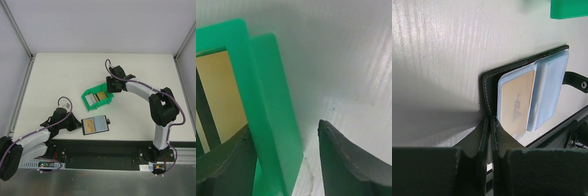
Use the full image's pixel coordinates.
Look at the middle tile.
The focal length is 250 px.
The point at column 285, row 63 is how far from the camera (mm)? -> Roughly 186 mm
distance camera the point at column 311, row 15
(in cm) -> Roughly 17.2 cm
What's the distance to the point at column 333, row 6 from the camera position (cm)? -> Roughly 16.7 cm
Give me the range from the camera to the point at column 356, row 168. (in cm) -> Roughly 8.0 cm
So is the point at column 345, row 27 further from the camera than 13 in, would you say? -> No
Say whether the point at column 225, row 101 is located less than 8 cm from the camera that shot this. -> No
